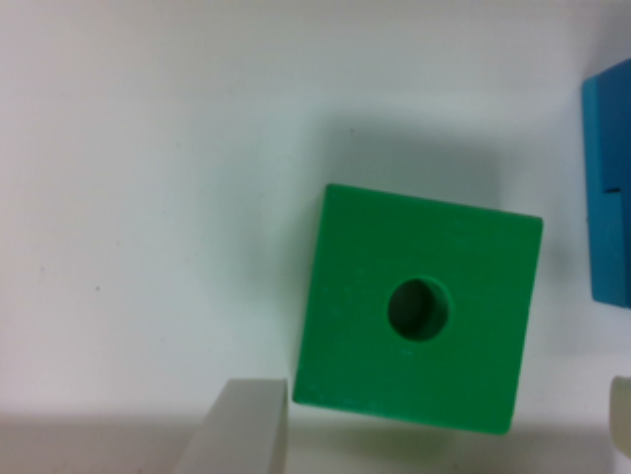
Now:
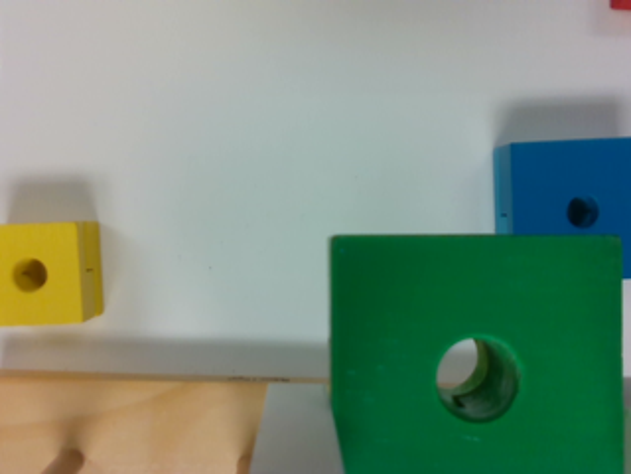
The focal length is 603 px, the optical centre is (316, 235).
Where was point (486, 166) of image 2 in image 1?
[569, 112]
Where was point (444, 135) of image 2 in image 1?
[500, 58]
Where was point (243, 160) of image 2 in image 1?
[155, 102]
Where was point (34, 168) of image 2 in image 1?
out of view
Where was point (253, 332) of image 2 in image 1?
[175, 402]
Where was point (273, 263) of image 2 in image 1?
[209, 280]
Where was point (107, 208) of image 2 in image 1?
out of view
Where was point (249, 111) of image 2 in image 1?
[165, 16]
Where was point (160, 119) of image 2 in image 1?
[9, 30]
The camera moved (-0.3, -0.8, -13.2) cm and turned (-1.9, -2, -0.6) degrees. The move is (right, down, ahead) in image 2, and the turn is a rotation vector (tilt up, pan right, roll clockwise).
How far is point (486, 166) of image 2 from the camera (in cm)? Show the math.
Same point in image 1: (569, 112)
Lens distortion: small
Without the rotation = (569, 112) rotated by (1.9, 2, 0.6) degrees = (598, 92)
Shift in x = 598 - 486 = 112 px
Pixels from centre = 598 - 316 = 282 px
Depth = (focal length * move right - pixels from centre * move ahead) / shift = (603 * (-0.3) - 282 * (-13.2)) / 112 = (-180.9 - (-3722.4)) / 112 = 3541.5 / 112 = 31.6 cm
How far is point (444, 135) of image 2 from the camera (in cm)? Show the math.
Same point in image 1: (500, 58)
Lens distortion: small
Without the rotation = (500, 58) rotated by (1.9, 2, 0.6) degrees = (527, 36)
Shift in y = 36 - 135 = -99 px
Pixels from centre = 36 - 235 = -199 px
Depth = (focal length * move down - pixels from centre * move ahead) / shift = (603 * (-0.8) - (-199) * (-13.2)) / (-99) = (-482.4 - 2626.8) / (-99) = -3109.2 / (-99) = 31.4 cm
